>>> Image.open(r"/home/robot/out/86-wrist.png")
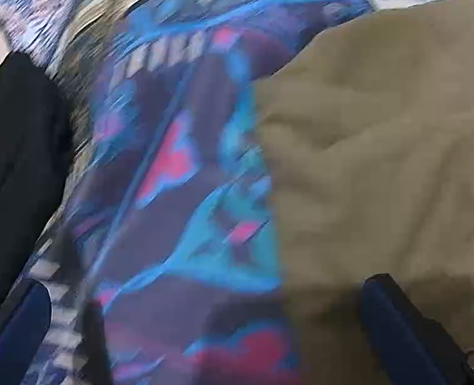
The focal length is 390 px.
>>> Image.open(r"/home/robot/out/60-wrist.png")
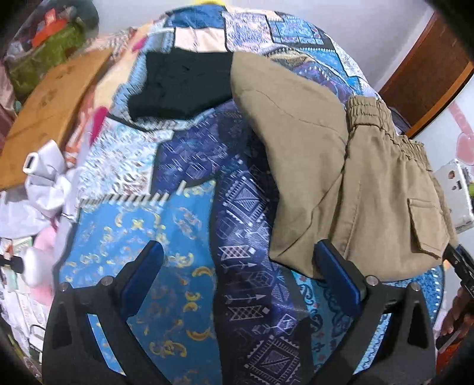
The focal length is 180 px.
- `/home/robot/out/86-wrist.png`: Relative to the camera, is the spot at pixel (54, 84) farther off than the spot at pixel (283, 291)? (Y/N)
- Y
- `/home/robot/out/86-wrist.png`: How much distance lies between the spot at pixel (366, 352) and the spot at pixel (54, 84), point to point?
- ~28.2 cm
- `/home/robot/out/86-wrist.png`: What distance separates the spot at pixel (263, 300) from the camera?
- 11.9 cm, roughly.
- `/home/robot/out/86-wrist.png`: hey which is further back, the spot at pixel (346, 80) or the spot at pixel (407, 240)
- It's the spot at pixel (346, 80).
